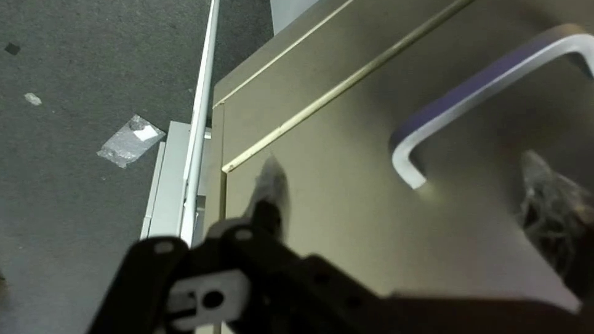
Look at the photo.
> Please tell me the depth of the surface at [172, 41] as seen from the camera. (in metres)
1.356
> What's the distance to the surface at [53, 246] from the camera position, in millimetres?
1996
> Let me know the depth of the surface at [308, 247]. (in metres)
0.243
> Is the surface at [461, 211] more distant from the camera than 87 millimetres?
yep
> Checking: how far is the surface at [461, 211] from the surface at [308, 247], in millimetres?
86
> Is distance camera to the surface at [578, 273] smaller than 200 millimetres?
yep
